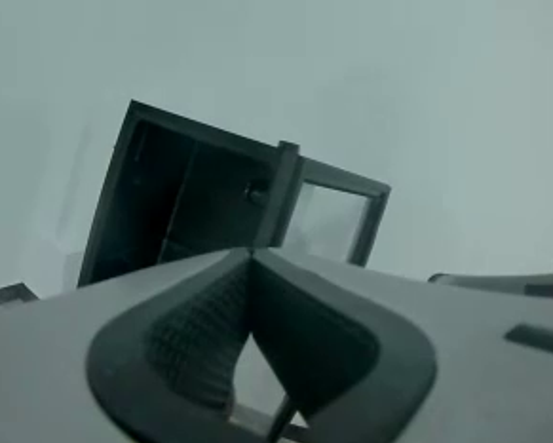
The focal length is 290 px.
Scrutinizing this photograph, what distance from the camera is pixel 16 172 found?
85.0 cm

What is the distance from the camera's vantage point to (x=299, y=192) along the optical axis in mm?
482

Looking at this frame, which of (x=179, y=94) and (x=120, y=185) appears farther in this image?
(x=179, y=94)

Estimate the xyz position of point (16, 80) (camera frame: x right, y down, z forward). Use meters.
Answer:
(-0.897, -0.401, 0.676)

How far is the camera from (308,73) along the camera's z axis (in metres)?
0.810

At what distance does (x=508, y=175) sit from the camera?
779 millimetres

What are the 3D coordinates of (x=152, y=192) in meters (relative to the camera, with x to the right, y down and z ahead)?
(-0.318, -0.061, 0.714)

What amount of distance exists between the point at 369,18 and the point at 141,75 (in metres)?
0.849

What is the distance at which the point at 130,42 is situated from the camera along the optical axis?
34.46 inches

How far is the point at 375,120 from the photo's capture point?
81.0 cm

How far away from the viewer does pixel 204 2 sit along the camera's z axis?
2.648 feet

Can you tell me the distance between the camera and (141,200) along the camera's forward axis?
2.255 ft

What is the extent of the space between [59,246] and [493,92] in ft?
5.453

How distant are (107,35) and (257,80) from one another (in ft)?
2.300

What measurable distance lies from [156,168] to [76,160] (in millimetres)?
587

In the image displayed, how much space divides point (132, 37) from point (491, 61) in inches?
51.73

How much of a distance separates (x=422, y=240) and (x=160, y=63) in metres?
1.064

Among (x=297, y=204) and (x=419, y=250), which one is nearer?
(x=297, y=204)

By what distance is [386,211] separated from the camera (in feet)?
2.813

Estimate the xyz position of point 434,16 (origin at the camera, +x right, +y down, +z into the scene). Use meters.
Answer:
(0.540, -0.616, 0.709)

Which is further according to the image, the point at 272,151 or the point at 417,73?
the point at 417,73
